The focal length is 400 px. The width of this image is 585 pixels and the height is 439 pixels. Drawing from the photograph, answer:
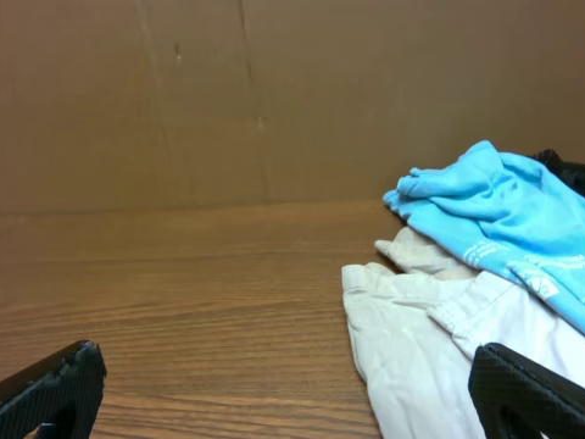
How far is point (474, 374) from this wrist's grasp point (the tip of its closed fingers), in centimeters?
4.6

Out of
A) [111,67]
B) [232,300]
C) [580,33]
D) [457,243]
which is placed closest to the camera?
[457,243]

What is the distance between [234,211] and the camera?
63.1 centimetres

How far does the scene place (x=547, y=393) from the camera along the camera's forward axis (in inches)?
2.72

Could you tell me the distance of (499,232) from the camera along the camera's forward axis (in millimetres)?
378

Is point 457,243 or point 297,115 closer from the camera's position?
point 457,243

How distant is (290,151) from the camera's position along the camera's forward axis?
603 millimetres

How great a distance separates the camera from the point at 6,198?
69.2 cm

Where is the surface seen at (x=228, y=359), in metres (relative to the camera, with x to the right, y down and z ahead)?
(-0.056, 0.123, 0.347)

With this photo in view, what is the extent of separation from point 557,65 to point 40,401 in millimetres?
640

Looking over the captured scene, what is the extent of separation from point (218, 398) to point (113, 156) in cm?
46.6

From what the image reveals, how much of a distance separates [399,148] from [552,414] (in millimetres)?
547

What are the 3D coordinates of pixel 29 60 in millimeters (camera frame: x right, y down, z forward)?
(-391, -237, 576)

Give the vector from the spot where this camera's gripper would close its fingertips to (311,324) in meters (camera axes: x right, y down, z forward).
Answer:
(0.019, 0.066, 0.281)

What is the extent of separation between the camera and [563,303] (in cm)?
27.6

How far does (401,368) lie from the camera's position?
0.28 meters

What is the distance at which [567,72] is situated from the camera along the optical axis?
1.706 ft

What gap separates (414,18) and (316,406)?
472 mm

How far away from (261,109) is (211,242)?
20.6 cm

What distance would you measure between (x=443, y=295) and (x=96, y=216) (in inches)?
22.49

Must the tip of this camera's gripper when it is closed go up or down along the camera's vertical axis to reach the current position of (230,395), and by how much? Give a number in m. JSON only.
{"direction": "down", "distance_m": 0.104}

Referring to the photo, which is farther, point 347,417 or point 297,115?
point 297,115

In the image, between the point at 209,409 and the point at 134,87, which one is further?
the point at 134,87

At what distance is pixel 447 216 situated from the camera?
0.45 metres

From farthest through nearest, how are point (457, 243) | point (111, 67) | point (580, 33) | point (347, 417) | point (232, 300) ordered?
point (111, 67) → point (580, 33) → point (232, 300) → point (457, 243) → point (347, 417)

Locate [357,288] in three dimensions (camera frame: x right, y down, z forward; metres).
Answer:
(0.059, 0.063, 0.362)

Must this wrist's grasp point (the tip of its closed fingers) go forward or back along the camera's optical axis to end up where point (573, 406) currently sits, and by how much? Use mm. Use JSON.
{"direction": "back", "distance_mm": 31}
